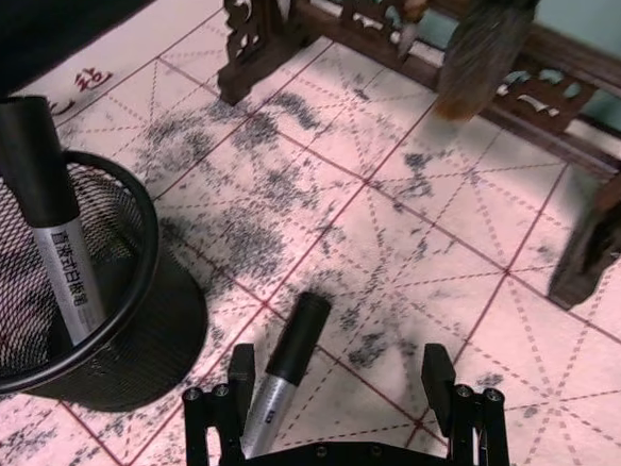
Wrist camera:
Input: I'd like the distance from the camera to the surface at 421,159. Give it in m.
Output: 0.278 meters
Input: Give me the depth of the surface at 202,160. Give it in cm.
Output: 28.0 centimeters
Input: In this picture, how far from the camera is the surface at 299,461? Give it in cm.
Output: 10.1 centimeters
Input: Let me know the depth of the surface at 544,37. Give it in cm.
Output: 18.1 centimeters
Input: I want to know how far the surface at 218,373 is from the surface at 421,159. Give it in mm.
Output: 183 millimeters
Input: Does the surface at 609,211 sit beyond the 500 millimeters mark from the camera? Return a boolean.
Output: False
